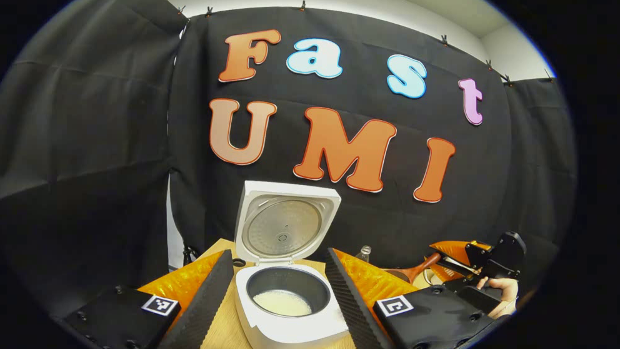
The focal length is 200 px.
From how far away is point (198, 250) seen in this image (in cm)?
93.1

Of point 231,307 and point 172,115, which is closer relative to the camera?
point 231,307

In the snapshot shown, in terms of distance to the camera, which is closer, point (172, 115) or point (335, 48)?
point (335, 48)

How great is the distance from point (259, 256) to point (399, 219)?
1.926ft

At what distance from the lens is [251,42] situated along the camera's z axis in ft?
2.166

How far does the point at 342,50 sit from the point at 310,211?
710mm

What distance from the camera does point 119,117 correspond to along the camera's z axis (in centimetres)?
43.1

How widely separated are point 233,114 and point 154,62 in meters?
0.487

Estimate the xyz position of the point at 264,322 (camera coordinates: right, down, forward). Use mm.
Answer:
(-67, 309, 263)

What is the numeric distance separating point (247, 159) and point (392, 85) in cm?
67.6

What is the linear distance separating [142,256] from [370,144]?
1.157 metres

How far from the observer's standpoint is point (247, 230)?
38.6 cm

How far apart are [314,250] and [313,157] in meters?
0.376

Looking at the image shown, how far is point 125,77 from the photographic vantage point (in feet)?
1.329

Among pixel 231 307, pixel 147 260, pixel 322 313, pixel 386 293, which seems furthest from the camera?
pixel 147 260

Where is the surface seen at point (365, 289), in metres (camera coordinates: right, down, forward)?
(0.034, 0.072, 0.091)

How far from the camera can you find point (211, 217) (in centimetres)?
88.3

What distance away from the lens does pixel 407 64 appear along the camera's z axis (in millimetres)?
650

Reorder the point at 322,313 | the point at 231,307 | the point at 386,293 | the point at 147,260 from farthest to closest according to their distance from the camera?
the point at 147,260 → the point at 231,307 → the point at 322,313 → the point at 386,293

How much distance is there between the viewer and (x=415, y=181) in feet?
2.392

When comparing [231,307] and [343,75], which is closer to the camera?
[231,307]

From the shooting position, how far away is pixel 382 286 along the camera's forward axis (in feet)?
0.300

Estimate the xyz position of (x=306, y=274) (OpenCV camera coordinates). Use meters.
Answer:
(0.001, 0.285, 0.444)
